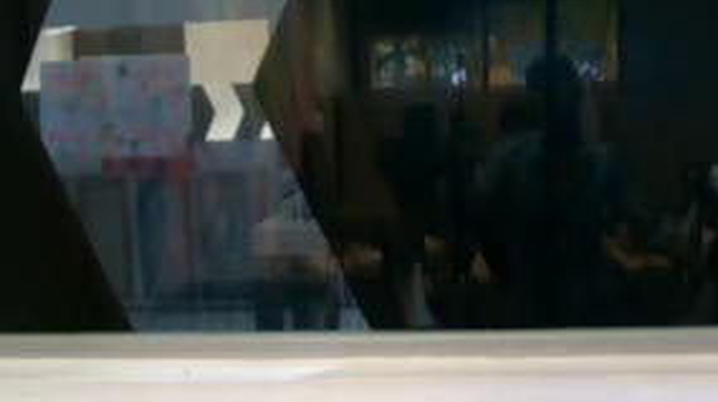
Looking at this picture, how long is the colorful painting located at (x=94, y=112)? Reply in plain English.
Estimated 13.4 cm.
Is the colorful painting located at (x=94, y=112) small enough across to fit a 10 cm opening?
Yes.
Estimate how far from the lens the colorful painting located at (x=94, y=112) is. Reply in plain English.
Roughly 71.1 cm from the viewpoint.
